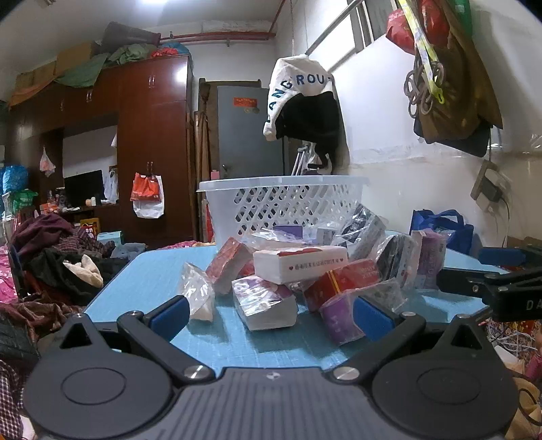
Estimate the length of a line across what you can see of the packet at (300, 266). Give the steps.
Real span ≈ 2.6 cm
Edges: (299, 247), (302, 280)
Apparent span = √((302 - 299)² + (280 - 247)²) = 33 px
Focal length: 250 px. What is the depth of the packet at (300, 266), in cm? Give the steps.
Depth = focal length × real span / apparent span = 250 × 2.6 / 33 = 19.7 cm
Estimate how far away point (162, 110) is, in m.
2.186
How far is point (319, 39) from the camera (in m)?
1.184
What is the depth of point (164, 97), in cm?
215.6
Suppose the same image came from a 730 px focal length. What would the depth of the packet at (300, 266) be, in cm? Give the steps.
Depth = focal length × real span / apparent span = 730 × 2.6 / 33 = 57.5 cm
